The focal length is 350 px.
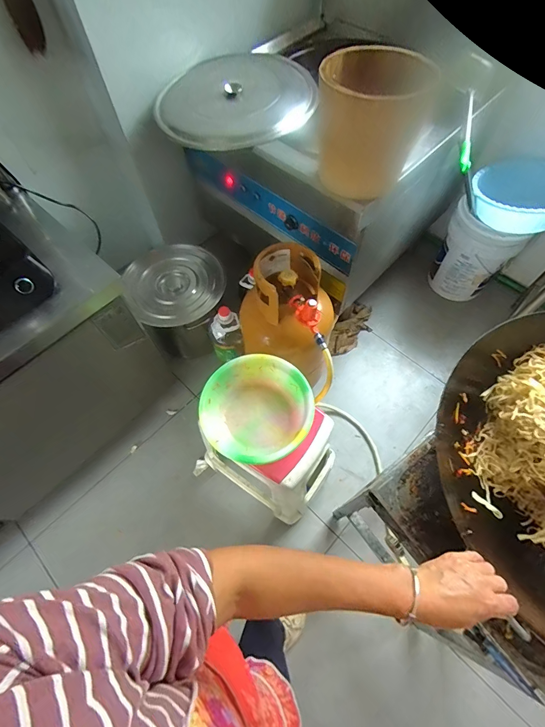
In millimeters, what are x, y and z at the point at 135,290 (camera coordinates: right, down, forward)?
(-562, -300, 1436)

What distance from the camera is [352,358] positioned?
5.373 ft

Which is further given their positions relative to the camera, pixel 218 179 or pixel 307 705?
pixel 218 179

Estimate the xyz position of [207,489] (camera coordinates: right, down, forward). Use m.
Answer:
(-0.252, 0.489, 1.365)

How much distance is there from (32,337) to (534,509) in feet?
3.653

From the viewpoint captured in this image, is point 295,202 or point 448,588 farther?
point 295,202

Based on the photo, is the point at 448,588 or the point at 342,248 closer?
the point at 448,588

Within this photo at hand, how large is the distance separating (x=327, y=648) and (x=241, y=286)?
1350mm

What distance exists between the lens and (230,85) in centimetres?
117.2

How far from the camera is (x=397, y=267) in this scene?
71.57 inches

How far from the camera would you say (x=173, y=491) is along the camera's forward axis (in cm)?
134.3

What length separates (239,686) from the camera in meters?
0.538

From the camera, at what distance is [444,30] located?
1.628 metres

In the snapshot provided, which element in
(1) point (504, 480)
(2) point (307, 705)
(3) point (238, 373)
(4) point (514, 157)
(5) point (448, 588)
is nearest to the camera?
(5) point (448, 588)

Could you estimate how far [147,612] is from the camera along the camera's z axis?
0.269 metres

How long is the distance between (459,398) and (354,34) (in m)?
1.764

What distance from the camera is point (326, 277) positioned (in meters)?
1.239

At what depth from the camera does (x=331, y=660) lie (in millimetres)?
1168

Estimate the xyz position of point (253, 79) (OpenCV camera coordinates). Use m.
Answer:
(-0.064, -0.983, 1.212)

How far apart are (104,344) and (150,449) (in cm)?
65.4

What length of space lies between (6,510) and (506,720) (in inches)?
65.10

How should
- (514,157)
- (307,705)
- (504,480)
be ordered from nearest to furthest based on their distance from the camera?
1. (504,480)
2. (307,705)
3. (514,157)

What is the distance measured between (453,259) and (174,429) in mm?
1474
